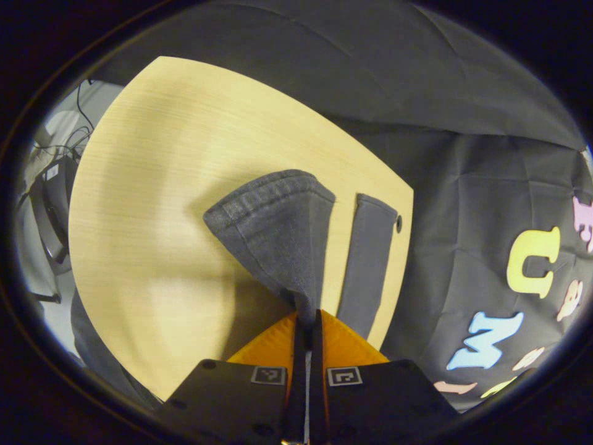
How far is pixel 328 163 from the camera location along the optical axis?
0.32 meters

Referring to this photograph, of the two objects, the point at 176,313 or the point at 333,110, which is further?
the point at 333,110

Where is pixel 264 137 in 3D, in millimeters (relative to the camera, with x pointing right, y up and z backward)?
(-43, 122, -228)

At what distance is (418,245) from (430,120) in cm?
75.6

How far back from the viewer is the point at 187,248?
7.00 inches

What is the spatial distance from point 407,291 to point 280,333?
3.028 feet

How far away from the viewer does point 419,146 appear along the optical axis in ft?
2.94

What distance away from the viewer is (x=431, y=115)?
0.69 m

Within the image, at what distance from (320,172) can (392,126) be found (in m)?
0.97

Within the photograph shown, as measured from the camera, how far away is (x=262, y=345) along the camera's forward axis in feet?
0.28

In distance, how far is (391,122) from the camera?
889mm

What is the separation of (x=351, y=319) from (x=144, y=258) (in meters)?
0.41

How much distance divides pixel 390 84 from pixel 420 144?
1.561 feet

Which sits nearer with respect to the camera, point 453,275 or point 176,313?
point 176,313

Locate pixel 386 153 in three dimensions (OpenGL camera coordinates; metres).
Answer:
(0.528, 0.472, -1.027)

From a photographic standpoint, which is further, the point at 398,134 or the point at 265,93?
the point at 398,134

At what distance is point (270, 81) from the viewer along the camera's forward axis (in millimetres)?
688

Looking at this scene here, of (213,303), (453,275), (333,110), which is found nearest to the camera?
(213,303)

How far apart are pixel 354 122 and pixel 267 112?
991 millimetres

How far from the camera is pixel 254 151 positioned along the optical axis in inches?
8.75

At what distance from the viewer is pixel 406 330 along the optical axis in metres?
0.73

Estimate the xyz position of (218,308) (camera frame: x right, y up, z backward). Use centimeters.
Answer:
(-9.3, -11.3, -19.8)

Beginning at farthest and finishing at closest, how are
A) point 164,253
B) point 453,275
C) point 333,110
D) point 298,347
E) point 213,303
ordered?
point 333,110 > point 453,275 > point 213,303 > point 164,253 > point 298,347
